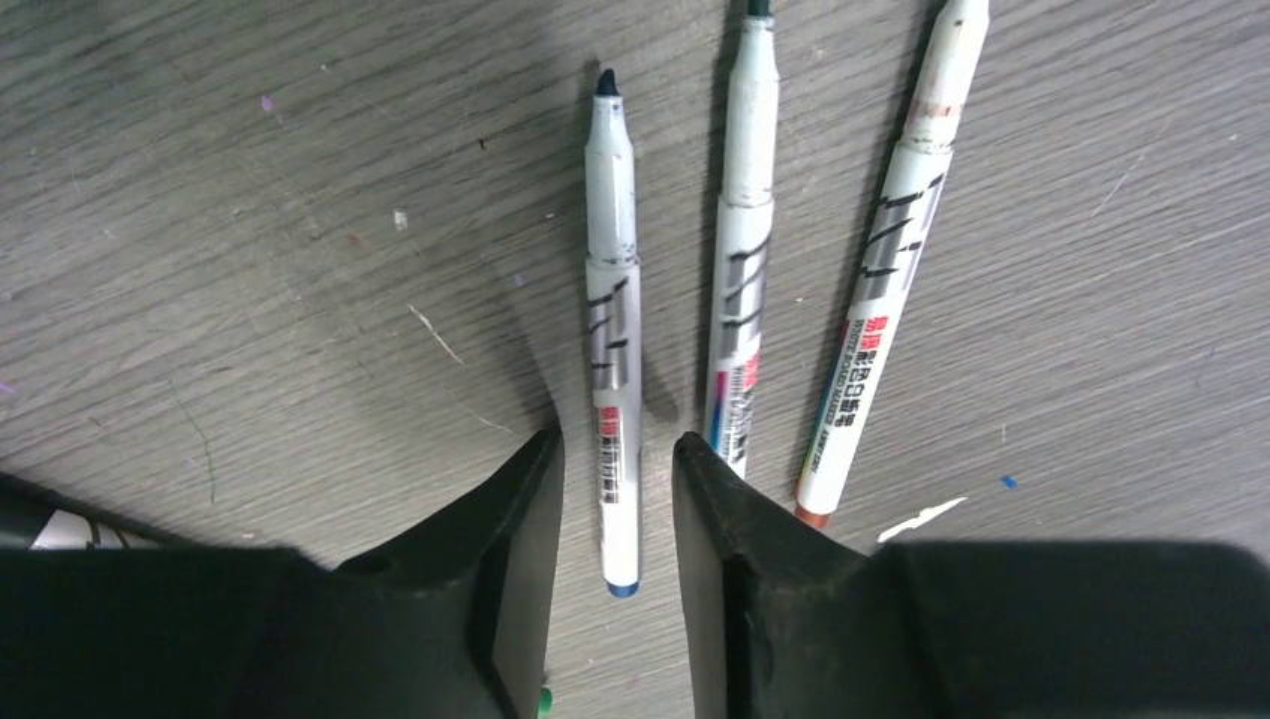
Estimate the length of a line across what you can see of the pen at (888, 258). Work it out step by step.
Physical span: about 1.0 cm
Endpoints: (865, 251), (916, 268)
Span in the image = sqrt((916 - 865)^2 + (268 - 251)^2) = 54 px
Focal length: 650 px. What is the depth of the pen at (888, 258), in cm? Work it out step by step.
Distance = focal length * physical span / span in the image = 650 * 1.0 / 54 = 12.0 cm
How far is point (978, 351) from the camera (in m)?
0.15
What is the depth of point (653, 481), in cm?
16.4
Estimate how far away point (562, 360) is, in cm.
13.7
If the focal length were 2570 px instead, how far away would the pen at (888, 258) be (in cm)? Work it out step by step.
Distance = focal length * physical span / span in the image = 2570 * 1.0 / 54 = 47.6 cm
